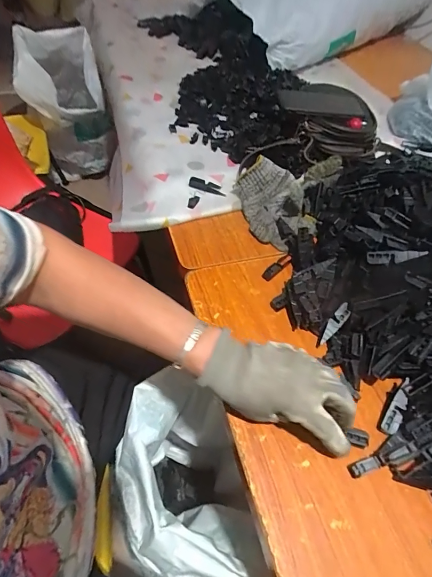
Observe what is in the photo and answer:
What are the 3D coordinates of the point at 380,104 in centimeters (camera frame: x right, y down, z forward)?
(39.5, -44.1, 87.7)

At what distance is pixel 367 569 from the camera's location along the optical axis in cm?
33.2

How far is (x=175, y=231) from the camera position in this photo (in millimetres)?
561

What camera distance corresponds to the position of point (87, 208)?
81.2 cm

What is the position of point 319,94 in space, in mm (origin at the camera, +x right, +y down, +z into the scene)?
(205, -382, 719)

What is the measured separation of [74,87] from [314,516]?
1319mm

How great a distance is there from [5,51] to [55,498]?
2.01 m

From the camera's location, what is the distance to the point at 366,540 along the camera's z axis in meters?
0.34

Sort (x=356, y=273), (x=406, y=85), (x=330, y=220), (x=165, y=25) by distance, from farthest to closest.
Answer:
(x=165, y=25)
(x=406, y=85)
(x=330, y=220)
(x=356, y=273)

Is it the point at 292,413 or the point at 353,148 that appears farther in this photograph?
the point at 353,148

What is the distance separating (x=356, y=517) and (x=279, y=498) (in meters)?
0.08

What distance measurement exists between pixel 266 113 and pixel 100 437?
0.69m

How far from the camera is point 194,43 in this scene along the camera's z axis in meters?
0.93

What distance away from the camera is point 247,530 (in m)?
0.53

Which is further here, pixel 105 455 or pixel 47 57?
pixel 47 57

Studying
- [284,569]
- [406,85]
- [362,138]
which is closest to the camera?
[284,569]

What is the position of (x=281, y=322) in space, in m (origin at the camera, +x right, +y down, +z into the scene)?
(0.088, 0.045, 0.485)

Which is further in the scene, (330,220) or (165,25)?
(165,25)

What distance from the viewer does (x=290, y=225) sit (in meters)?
0.57

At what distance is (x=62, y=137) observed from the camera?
1.23 meters

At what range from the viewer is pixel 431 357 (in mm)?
412

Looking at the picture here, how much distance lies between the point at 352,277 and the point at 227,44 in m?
0.80

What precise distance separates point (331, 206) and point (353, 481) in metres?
0.37
